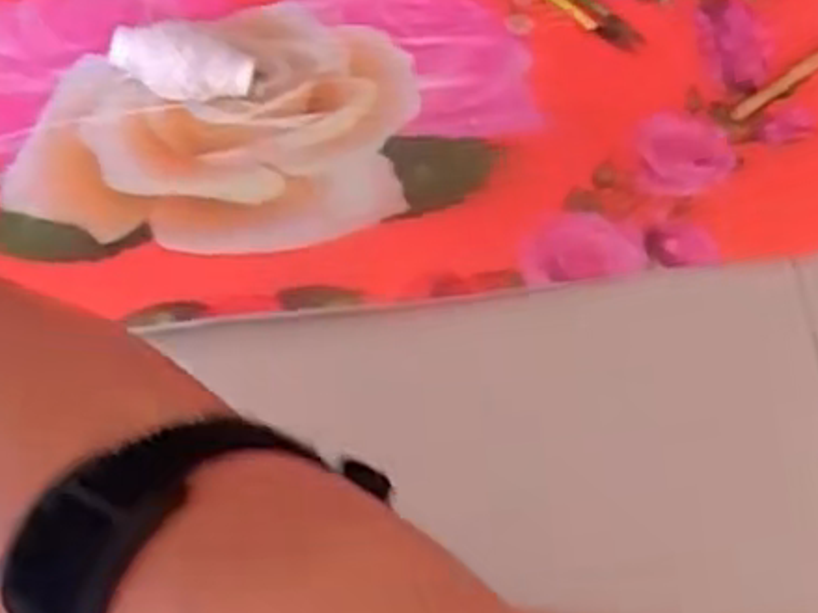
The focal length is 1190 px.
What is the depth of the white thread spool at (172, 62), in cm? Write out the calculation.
Endpoints: (108, 47), (256, 77)
Physical span ~ 11.8 cm
Span in the image = sqrt((256 - 108)**2 + (77 - 47)**2) = 151 px
Depth = focal length * physical span / span in the image = 1190 * 11.8 / 151 = 93.0 cm
